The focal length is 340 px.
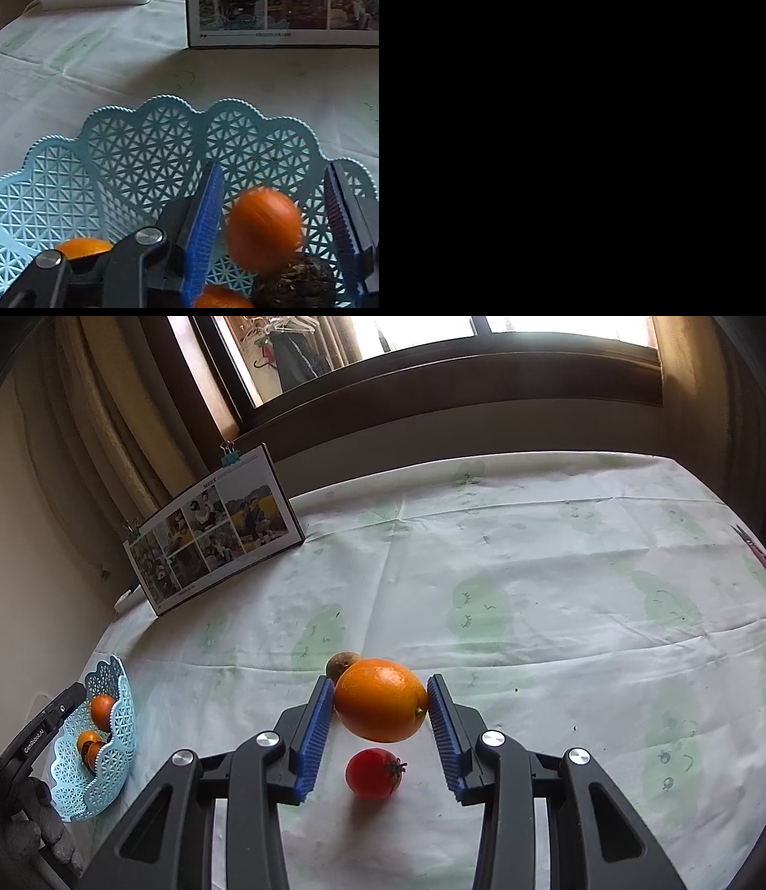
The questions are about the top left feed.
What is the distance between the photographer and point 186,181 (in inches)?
8.60

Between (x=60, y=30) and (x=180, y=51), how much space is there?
0.195 meters

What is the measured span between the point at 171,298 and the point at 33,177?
0.500ft

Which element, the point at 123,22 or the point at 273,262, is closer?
the point at 273,262

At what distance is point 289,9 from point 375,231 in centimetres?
29.5

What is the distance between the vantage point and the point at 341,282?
152 mm

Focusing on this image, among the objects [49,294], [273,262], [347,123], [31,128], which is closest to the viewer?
[49,294]

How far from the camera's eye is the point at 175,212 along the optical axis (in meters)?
0.099

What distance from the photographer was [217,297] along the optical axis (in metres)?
0.145

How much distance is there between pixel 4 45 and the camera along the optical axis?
16.69 inches

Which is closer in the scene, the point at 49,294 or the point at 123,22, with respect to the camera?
the point at 49,294

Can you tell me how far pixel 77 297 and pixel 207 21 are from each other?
312 millimetres

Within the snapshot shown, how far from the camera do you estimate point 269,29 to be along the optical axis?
326 mm

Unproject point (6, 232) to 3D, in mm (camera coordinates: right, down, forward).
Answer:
(-109, 50, 178)

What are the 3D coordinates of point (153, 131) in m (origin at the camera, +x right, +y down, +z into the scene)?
(-0.023, -0.013, 0.217)

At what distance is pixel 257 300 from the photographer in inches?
6.08

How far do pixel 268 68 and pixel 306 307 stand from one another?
9.15 inches

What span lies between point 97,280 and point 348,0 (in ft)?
1.109

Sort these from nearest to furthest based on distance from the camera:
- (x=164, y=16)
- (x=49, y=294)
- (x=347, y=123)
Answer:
1. (x=49, y=294)
2. (x=347, y=123)
3. (x=164, y=16)

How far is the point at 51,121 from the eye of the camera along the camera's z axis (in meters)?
0.302

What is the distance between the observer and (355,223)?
78 millimetres

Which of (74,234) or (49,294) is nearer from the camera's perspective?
(49,294)

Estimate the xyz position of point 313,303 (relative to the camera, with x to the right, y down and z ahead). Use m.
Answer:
(0.053, 0.072, 0.143)
